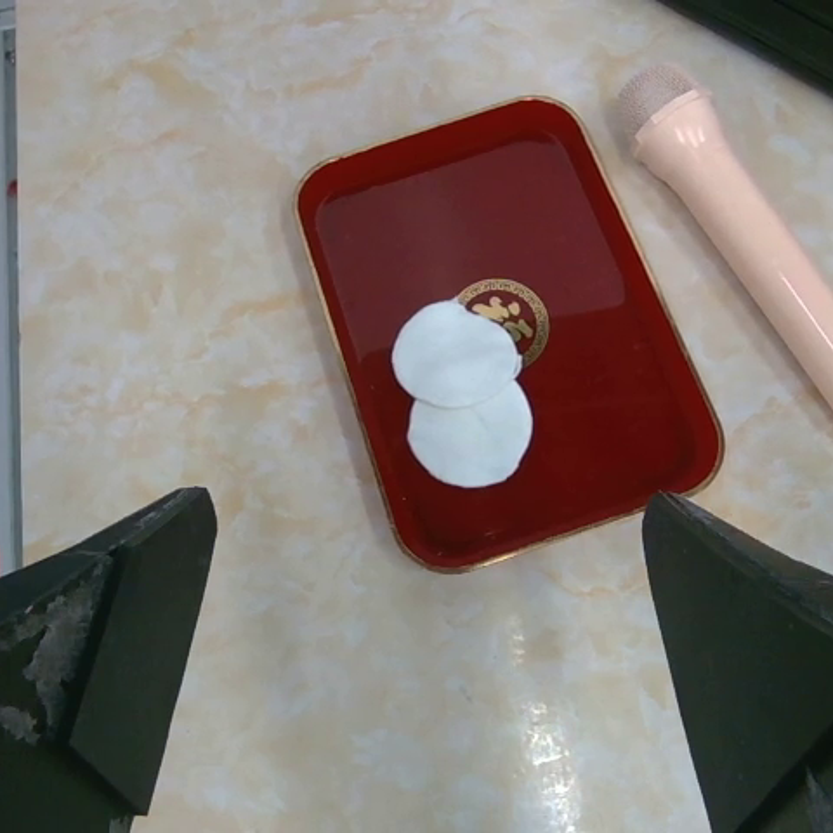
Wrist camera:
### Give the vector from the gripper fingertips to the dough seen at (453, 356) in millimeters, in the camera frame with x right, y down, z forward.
(17, -51, 245)

